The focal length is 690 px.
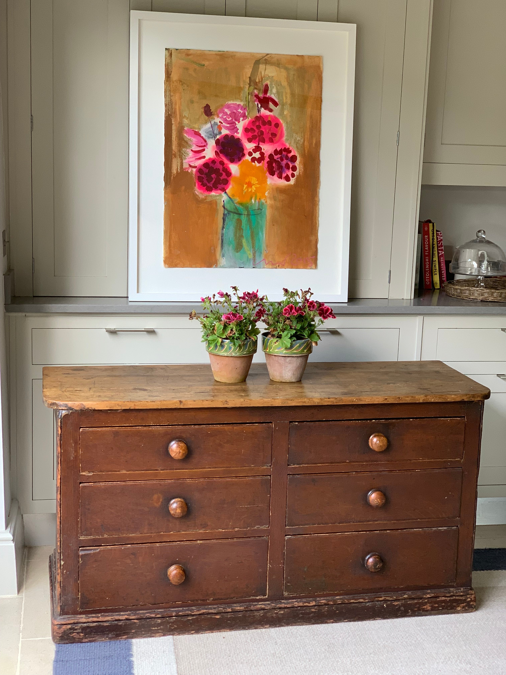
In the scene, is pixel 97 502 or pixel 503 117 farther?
pixel 503 117

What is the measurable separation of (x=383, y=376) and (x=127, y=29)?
1632 mm

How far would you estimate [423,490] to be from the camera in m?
2.20

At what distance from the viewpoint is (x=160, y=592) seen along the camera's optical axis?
2084 mm

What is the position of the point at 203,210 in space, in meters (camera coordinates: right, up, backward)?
(-0.20, 0.51, -2.73)

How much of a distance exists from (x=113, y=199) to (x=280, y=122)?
2.39ft

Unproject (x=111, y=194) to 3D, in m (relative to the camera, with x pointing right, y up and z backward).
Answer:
(-0.56, 0.57, -2.73)

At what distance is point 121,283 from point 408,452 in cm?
134

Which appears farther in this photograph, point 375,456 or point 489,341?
point 489,341

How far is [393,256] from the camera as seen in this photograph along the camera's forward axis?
294 centimetres

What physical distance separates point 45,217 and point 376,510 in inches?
65.5

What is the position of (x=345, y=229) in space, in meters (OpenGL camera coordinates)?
(0.38, 0.45, -2.83)

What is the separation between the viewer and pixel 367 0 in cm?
277

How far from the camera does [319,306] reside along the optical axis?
87.6 inches

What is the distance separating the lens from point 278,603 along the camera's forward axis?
2.15 m

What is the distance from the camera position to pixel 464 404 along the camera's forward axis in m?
2.19

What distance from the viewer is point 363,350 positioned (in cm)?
279

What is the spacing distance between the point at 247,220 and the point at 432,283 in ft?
3.43

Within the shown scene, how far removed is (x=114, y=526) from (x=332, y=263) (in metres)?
1.40

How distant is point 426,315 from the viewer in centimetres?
281

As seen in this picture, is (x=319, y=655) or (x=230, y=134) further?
(x=230, y=134)
